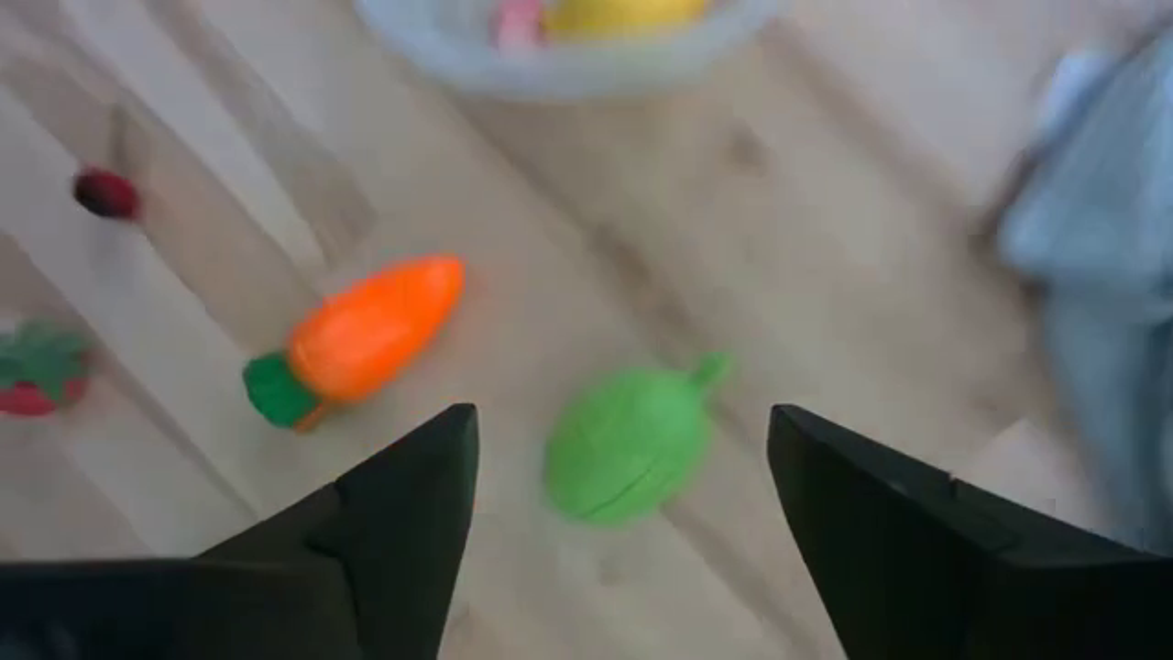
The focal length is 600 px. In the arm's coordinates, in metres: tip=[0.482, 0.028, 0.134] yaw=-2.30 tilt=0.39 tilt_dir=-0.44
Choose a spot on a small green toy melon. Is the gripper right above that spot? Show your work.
Small green toy melon: at (629, 440)
Spot straight below the gripper: (649, 385)
Offset right in the image ≈ -0.007 m
Offset up in the image ≈ -0.018 m
Image right, in the arm's axes = (cos(yaw), sin(yaw)) = (cos(-2.30), sin(-2.30)) = (-0.666, -0.746)
Image up, in the arm's axes = (-sin(yaw), cos(yaw)) = (0.746, -0.666)
Move = offset right × image right + offset up × image up = -0.007 × (-0.666, -0.746) + (-0.018) × (0.746, -0.666) = (-0.009, 0.017) m
Target = tip + move = (0.482, 0.028) + (-0.009, 0.017) = (0.473, 0.045) m
Length of the move = √((-0.009)² + 0.017²) = 0.019 m
Lined up (within 0.02 m)? 0.019 < 0.02, so yes
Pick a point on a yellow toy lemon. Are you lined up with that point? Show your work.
Yellow toy lemon: at (605, 26)
Spot straight below the gripper: (649, 385)
Offset right in the image ≈ -0.015 m
Offset up in the image ≈ 0.123 m
Image right, in the arm's axes = (cos(yaw), sin(yaw)) = (cos(-2.30), sin(-2.30)) = (-0.666, -0.746)
Image up, in the arm's axes = (-sin(yaw), cos(yaw)) = (0.746, -0.666)
Move = offset right × image right + offset up × image up = -0.015 × (-0.666, -0.746) + 0.123 × (0.746, -0.666) = (0.102, -0.071) m
Target = tip + move = (0.482, 0.028) + (0.102, -0.071) = (0.584, -0.043) m
Length of the move = √(0.102² + (-0.071)²) = 0.124 m
Lined up (within 0.02 m)? 0.124 ≥ 0.02, so no
